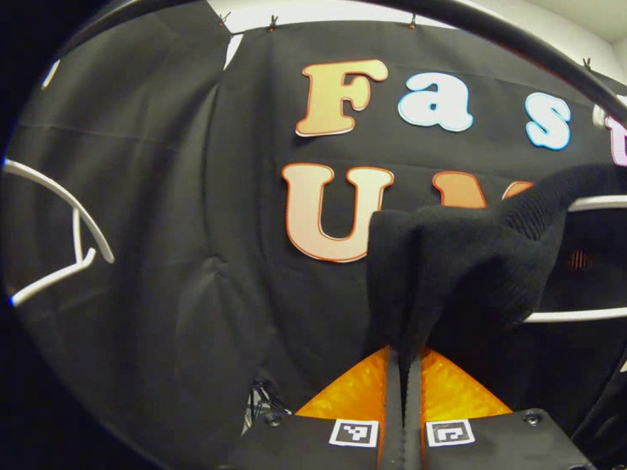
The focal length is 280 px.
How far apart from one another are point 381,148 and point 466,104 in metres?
0.315

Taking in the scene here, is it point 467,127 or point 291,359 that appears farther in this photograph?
point 291,359

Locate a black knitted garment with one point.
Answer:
[473, 260]

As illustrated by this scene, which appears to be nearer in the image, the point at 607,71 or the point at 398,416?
the point at 398,416

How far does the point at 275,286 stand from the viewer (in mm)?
856

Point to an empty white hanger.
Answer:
(64, 193)

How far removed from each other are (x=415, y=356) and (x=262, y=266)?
0.785 meters

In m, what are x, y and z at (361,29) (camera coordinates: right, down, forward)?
(0.094, -0.874, 0.739)

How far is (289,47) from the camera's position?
80.7 centimetres

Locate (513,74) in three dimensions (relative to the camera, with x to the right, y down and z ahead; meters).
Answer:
(0.607, -0.625, 0.563)

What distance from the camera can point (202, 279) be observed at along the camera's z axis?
30.52 inches

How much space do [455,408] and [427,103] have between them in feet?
2.747

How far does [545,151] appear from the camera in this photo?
553 millimetres

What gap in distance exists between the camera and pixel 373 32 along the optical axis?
72.6cm

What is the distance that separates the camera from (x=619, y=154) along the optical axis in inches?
16.63

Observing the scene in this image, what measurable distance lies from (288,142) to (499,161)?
0.635m

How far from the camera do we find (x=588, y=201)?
9.3 cm

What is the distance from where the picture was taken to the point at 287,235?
0.826 m

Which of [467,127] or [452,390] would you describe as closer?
[452,390]
